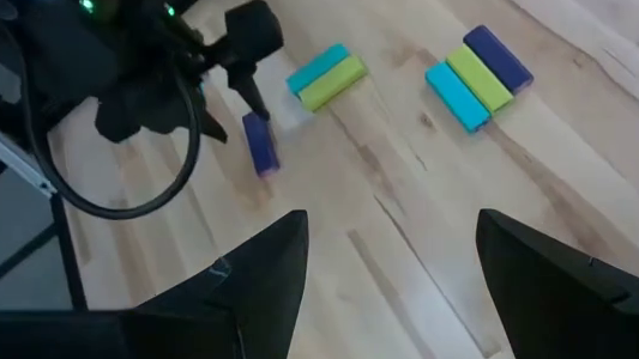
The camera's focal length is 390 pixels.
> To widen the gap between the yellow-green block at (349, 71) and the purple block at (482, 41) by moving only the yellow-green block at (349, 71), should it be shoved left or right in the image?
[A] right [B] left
[B]
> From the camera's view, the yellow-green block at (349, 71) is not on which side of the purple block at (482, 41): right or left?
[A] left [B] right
[B]
